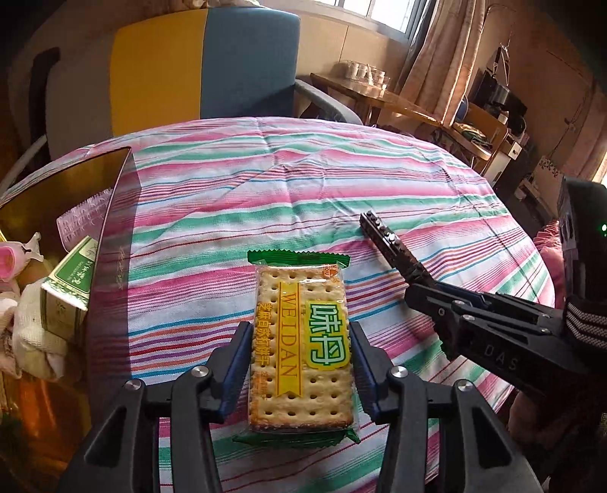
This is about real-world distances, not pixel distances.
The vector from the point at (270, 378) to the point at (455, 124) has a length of 171.9 cm.
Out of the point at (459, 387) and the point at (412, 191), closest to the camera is the point at (459, 387).
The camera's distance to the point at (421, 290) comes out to 15.1 cm.
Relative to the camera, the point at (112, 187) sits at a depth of 18.9 cm.
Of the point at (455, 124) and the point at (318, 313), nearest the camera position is the point at (318, 313).
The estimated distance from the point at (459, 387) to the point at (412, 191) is 31.3 cm.
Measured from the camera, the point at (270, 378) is 9.3 cm away.
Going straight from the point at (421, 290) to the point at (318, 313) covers 8.7 cm.
